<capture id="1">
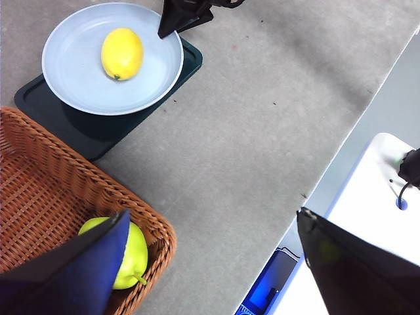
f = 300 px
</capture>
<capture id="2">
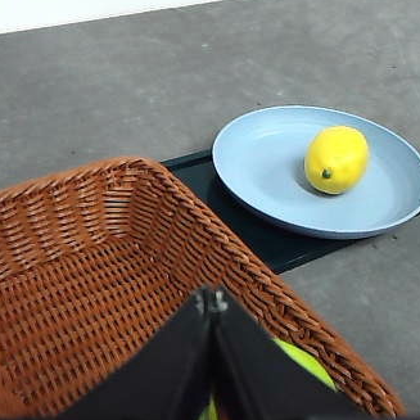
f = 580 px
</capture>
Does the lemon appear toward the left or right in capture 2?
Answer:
Right
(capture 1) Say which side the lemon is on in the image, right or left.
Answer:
Left
